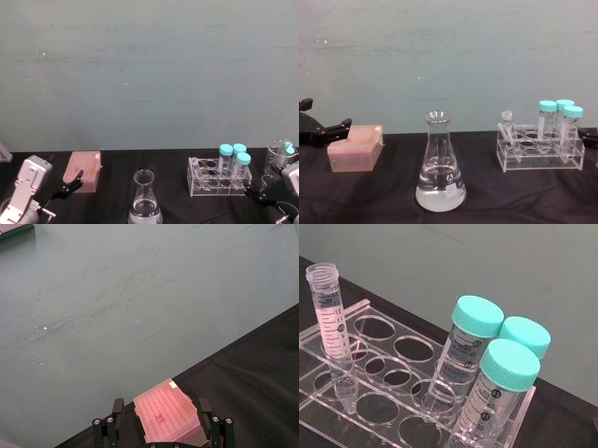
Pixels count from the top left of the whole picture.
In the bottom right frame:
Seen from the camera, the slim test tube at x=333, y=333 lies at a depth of 242 mm.
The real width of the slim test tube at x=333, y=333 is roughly 16 mm.
